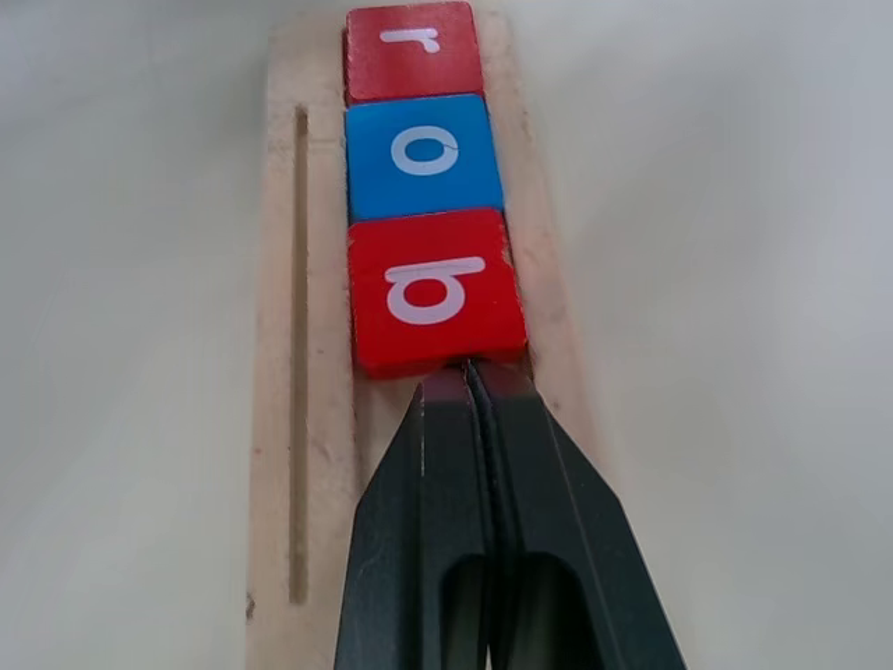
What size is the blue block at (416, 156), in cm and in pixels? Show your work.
Physical size ≈ 3.0 cm
Opposite edges: (347, 163), (493, 150)
Size in the image = √((493 − 347)² + (163 − 150)²) = 147 px
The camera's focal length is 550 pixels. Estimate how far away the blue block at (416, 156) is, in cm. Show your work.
Distance = focal length × physical size / size in the image = 550 × 3.0 / 147 = 11.2 cm
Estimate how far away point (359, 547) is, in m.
0.062
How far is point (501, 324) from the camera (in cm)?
9.6
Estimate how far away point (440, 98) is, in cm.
11.8
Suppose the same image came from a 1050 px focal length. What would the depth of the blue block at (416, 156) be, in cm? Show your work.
Distance = focal length × physical size / size in the image = 1050 × 3.0 / 147 = 21.4 cm
